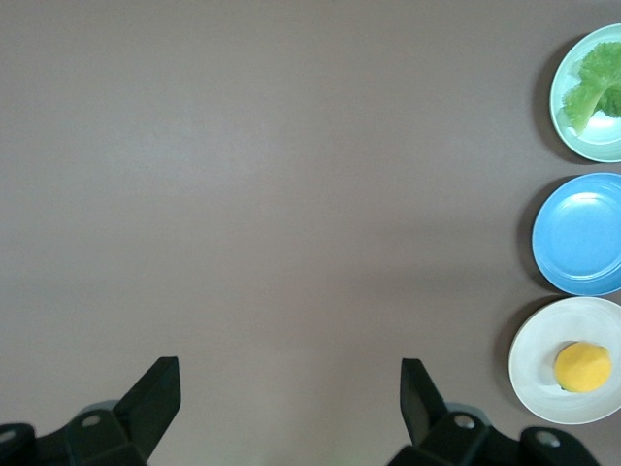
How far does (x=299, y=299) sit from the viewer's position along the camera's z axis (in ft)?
2.074

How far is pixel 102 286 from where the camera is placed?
2.075 ft

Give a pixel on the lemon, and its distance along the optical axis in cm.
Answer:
[583, 367], 59.5 cm

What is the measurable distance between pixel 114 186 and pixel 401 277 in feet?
1.620

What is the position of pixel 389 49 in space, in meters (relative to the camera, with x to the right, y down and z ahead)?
(0.117, -0.289, 0.577)

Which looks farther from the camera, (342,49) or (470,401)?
(470,401)

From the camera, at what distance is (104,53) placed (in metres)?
0.580

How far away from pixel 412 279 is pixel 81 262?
0.555 meters

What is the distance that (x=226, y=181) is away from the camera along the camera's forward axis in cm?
60.6

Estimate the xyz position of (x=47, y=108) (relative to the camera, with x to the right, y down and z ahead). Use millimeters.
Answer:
(-423, -205, 592)

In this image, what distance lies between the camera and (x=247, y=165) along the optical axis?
602 mm

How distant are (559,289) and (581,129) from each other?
260 mm

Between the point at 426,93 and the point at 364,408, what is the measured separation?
1.765ft

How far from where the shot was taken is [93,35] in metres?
0.576

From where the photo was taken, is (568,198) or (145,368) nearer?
(568,198)

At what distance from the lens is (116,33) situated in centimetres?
57.5

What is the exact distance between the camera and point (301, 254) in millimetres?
621

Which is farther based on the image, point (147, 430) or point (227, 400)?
point (227, 400)
